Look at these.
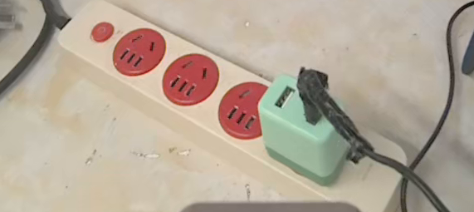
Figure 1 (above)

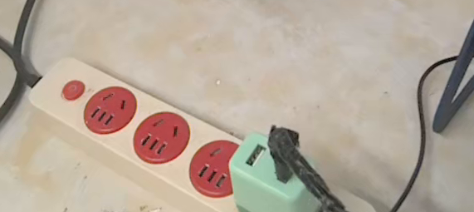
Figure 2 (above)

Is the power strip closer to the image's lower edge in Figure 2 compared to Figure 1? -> yes
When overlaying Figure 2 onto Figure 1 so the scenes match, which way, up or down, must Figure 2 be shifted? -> up
